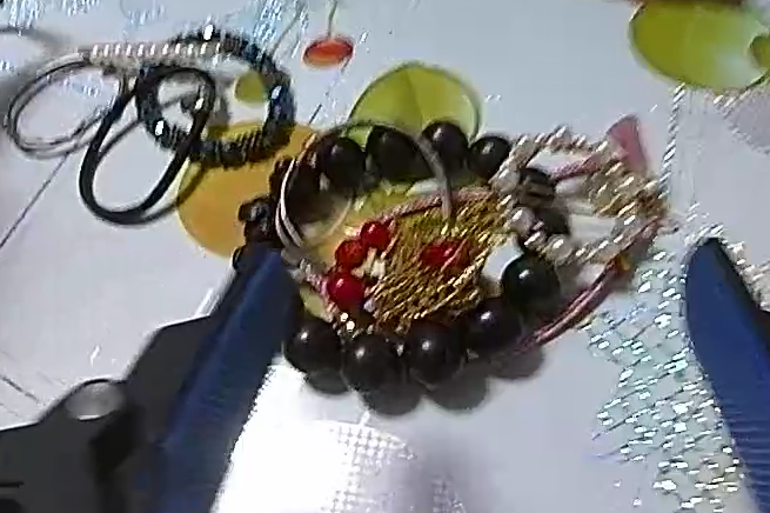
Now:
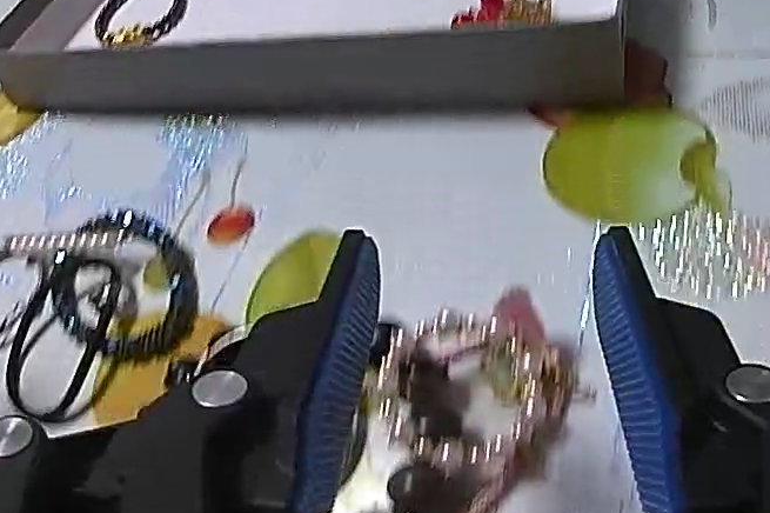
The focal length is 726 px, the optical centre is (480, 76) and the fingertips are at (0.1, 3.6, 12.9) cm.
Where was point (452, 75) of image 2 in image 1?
out of view
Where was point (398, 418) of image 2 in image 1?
[514, 215]
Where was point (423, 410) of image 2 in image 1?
[537, 212]
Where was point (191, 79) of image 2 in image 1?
out of view
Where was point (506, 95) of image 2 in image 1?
out of view
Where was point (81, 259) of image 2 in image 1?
[172, 69]
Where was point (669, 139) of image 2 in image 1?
[740, 27]
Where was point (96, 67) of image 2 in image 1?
out of view
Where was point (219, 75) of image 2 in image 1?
out of view
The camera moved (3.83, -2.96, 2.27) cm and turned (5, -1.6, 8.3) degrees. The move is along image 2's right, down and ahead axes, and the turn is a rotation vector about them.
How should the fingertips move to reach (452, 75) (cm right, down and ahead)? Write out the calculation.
Match in image 1: out of view, so can't triangulate
Depth by eye ≈ 24.0 cm
Right of the camera = (x - centre x) * depth / focal length = (452 - 480) * 24.0 / 726 = -0.9 cm
Down from the camera = (y - centre y) * depth / focal length = (75 - 76) * 24.0 / 726 = 0.0 cm
Offset = (right, down, depth) - fingertips = (-0.9, 0.0, 24.0) - (0.1, 3.6, 12.9) = (-1.0, -3.6, 11.1) cm
Is that point where the fingertips would close? no
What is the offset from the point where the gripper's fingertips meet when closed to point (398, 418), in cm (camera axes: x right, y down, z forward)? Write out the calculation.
Match in image 1: (514, 215)
Lens distortion: noticeable, but triangulation still works here
With the camera's turn undone = (514, 215) rotated by (-5, 1.6, -8.3) degrees = (560, 274)
Shift in x = 560 - 398 = 162 px
Pixels from centre = 560 - 480 = 80 px
Depth = (focal length * move right - pixels from centre * move ahead) / shift = (726 * 3.83 - 80 * 2.27) / 162 = (2780.58 - 181.6) / 162 = 2598.98 / 162 = 16.0 cm
Right of the camera ≈ -2.0 cm
Down from the camera ≈ 8.2 cm
Offset = (right, down, depth) - fingertips = (-2.0, 8.2, 16.0) - (0.1, 3.6, 12.9) = (-2.1, 4.6, 3.1) cm
Is that point where the fingertips would close? no
